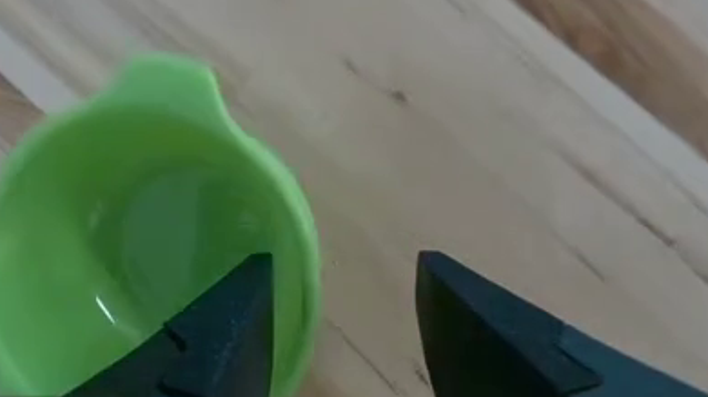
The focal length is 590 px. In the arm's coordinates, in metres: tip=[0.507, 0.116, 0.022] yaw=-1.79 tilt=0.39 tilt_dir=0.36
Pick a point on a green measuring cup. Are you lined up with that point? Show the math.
Green measuring cup: at (142, 193)
Going straight down, the gripper lands at: (362, 255)
Error right in the image ≈ -0.050 m
Error up in the image ≈ 0.013 m
Image right, in the arm's axes = (cos(yaw), sin(yaw)) = (cos(-1.79), sin(-1.79)) = (-0.217, -0.976)
Image up, in the arm's axes = (-sin(yaw), cos(yaw)) = (0.976, -0.217)
Move = error right * image right + error up * image up = -0.050 * (-0.217, -0.976) + 0.013 * (0.976, -0.217) = (0.024, 0.046) m
Goal = tip + move = (0.507, 0.116) + (0.024, 0.046) = (0.531, 0.162) m
Distance to move = sqrt(0.024^2 + 0.046^2) = 0.052 m
Lined up (within 0.02 m)? 0.052 >= 0.02, so no
